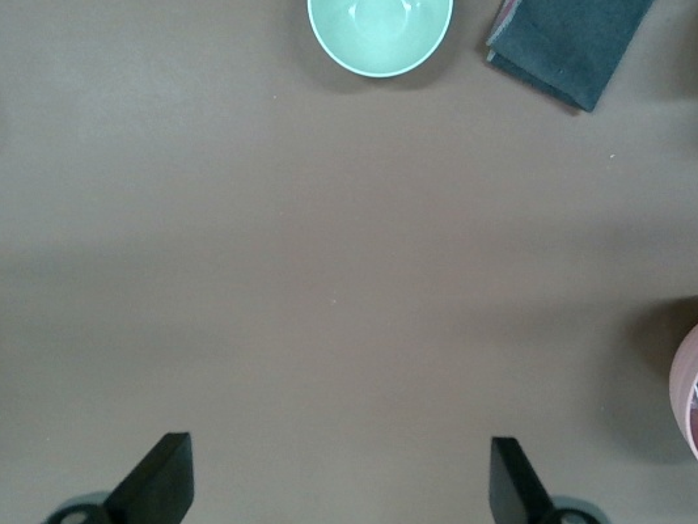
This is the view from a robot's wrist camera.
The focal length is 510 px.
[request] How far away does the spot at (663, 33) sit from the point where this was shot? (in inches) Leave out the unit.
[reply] 17.7
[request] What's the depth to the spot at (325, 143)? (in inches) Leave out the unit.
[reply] 19.6
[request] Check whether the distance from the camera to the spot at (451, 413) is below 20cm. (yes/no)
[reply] No.
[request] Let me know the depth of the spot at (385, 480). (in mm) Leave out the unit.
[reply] 585
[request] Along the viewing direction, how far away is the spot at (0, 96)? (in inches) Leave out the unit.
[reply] 20.0
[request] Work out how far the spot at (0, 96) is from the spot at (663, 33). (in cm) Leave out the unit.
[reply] 63.3
